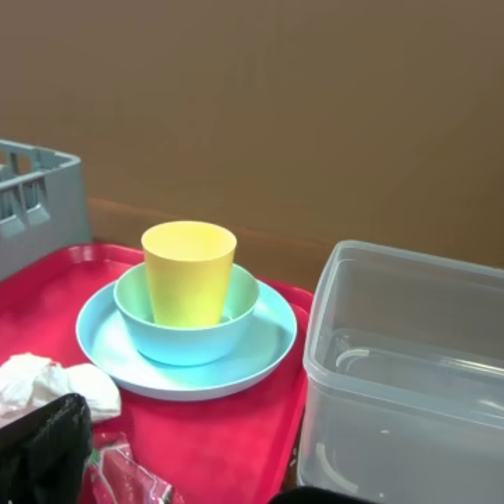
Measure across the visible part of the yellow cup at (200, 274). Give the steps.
Actual size ≈ 6.3 cm
Edges: (147, 274), (230, 274)
Size in the image = 230 - 147 = 83 px
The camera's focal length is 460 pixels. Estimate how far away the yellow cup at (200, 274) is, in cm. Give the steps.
Depth = focal length · actual size / size in the image = 460 · 6.3 / 83 = 34.9 cm
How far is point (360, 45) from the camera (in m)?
0.53
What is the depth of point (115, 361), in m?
0.35
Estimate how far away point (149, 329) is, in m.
0.33
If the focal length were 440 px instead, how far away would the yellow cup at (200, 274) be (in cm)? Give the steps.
Depth = focal length · actual size / size in the image = 440 · 6.3 / 83 = 33.4 cm
